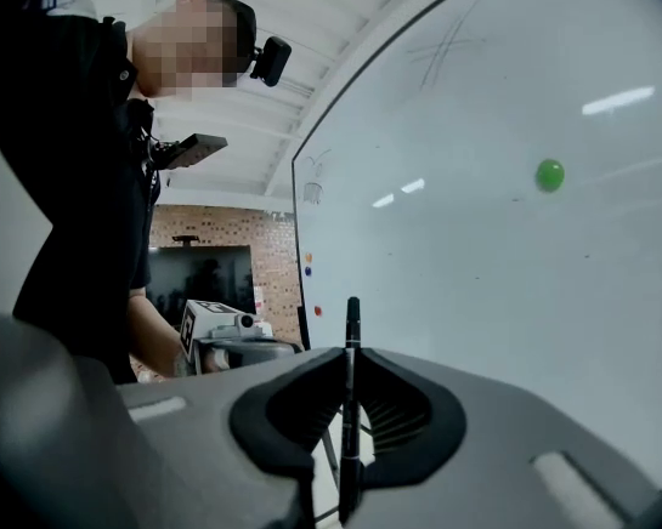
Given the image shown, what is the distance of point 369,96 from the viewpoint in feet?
1.011

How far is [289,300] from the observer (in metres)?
2.669

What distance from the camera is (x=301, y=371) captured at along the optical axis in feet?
0.263

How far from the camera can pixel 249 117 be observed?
1.438 metres

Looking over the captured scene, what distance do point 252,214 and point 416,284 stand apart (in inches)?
107.70

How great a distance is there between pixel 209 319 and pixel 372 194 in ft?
1.088

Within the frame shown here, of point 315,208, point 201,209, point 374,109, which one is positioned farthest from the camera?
point 201,209

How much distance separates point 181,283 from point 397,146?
196.8cm

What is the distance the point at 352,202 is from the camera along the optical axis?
377 millimetres

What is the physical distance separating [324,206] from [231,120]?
1809 mm

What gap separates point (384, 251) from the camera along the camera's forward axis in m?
0.311

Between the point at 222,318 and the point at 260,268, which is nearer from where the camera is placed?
the point at 222,318

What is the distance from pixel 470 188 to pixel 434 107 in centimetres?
15.0

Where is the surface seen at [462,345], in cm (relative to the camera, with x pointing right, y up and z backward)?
(17.4, -11.2, -20.0)

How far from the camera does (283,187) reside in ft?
8.748

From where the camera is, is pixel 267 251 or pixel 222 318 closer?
pixel 222 318

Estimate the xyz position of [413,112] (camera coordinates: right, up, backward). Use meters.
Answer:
(0.132, 0.256, -0.231)

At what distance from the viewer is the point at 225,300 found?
5.428 ft

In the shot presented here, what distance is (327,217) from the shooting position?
1.525ft

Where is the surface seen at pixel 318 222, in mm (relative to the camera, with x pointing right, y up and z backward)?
(-35, 116, -503)

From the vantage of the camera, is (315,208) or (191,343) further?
(315,208)

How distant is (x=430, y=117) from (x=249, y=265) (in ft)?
6.190

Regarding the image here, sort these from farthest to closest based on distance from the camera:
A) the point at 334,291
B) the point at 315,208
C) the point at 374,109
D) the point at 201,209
the point at 201,209 > the point at 315,208 > the point at 334,291 > the point at 374,109
